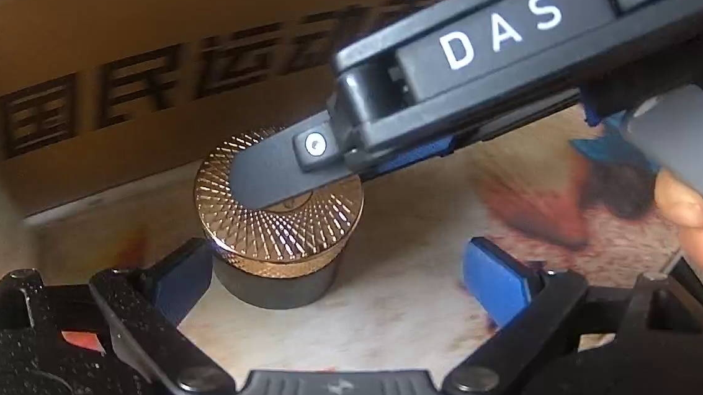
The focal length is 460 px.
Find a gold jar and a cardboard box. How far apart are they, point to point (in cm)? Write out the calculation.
Gold jar: pixel (278, 254), depth ≈ 13.7 cm
Cardboard box: pixel (98, 61), depth ≈ 14.9 cm
Offset in the image plane ≈ 9.3 cm
Depth offset = 14.9 − 13.7 = 1.2 cm
Straight-line distance = √(offset in the image plane² + depth offset²) = √(9.3² + 1.2²) = 9.4 cm
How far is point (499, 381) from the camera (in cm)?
6.0
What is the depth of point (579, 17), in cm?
6.4
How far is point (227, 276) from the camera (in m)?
0.16
